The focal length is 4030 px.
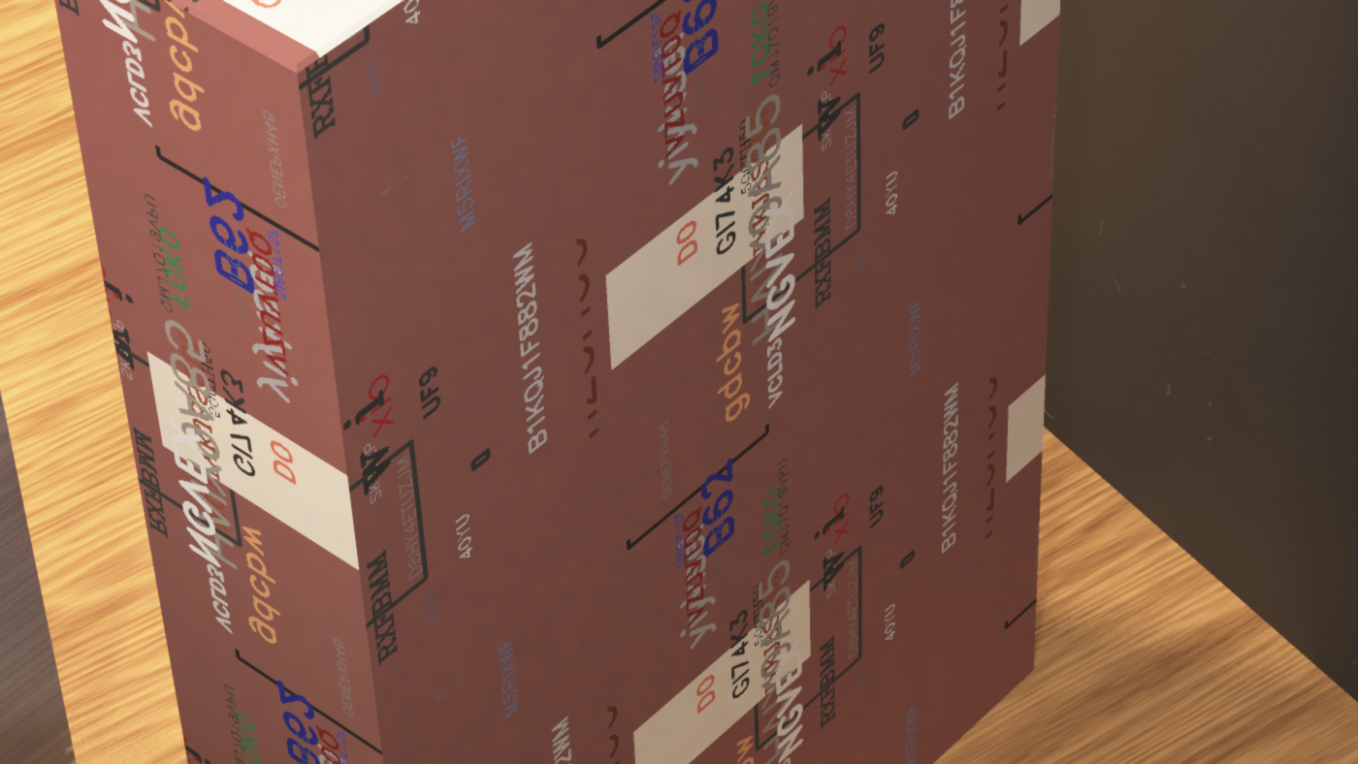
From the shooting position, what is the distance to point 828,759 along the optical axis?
0.83 m

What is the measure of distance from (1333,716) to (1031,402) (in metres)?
0.11

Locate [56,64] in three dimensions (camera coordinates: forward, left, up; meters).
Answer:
(1.054, 0.163, 0.083)

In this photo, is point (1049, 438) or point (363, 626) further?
point (1049, 438)

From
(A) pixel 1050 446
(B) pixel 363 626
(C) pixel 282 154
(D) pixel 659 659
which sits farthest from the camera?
(A) pixel 1050 446

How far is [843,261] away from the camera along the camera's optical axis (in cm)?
73.8

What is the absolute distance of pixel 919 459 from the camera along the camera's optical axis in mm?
797

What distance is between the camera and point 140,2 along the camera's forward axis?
0.61 metres

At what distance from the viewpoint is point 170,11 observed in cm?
60.3

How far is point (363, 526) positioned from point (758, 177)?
10.0 centimetres

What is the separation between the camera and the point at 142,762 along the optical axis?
2.870ft

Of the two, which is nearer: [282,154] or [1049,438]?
[282,154]

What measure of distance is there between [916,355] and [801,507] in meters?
0.04

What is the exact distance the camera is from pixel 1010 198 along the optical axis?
0.78 metres

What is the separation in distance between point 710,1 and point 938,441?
16.1cm

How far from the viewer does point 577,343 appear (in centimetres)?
68.0

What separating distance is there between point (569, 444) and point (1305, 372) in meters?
0.21

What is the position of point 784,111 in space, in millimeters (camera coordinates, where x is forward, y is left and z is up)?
(699, -18, 47)

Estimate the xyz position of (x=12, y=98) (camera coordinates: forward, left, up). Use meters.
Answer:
(1.044, 0.173, 0.074)

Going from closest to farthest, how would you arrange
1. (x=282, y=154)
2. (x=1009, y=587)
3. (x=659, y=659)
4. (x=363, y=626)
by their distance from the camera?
(x=282, y=154) → (x=363, y=626) → (x=659, y=659) → (x=1009, y=587)

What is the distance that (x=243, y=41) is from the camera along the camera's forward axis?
1.949ft

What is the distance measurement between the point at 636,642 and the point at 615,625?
10 mm

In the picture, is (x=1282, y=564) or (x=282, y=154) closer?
(x=282, y=154)
